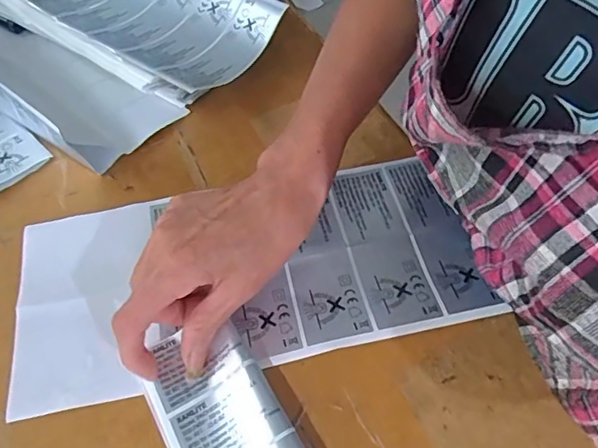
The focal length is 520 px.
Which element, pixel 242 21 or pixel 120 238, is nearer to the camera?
pixel 120 238

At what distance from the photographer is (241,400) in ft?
0.935

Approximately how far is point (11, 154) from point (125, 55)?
0.117 m

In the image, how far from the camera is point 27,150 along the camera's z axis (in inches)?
15.25

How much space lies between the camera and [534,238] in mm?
208

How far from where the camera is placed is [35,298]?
32.1 cm

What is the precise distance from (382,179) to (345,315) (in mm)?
109

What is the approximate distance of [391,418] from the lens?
28.6cm

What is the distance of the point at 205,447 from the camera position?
278mm

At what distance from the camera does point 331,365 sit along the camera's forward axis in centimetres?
29.9

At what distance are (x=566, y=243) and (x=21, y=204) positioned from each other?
1.125ft

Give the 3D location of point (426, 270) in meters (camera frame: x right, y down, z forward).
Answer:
(0.080, 0.029, 0.334)

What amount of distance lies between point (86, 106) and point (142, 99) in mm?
45

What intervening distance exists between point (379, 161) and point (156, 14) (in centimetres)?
24.7

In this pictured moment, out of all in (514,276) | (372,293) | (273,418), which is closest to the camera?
(514,276)

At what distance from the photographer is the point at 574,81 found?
19.5 centimetres

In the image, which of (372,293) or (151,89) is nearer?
(372,293)

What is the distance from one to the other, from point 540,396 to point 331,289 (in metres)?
0.126

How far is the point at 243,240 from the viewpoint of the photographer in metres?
0.277

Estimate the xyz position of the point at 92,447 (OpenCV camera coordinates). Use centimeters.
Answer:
(-11.1, 12.0, 28.1)

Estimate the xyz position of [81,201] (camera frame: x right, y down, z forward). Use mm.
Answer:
(-158, -16, 367)

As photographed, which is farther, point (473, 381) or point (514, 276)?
point (473, 381)

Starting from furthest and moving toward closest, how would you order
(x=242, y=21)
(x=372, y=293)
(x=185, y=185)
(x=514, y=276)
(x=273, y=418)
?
1. (x=242, y=21)
2. (x=185, y=185)
3. (x=372, y=293)
4. (x=273, y=418)
5. (x=514, y=276)
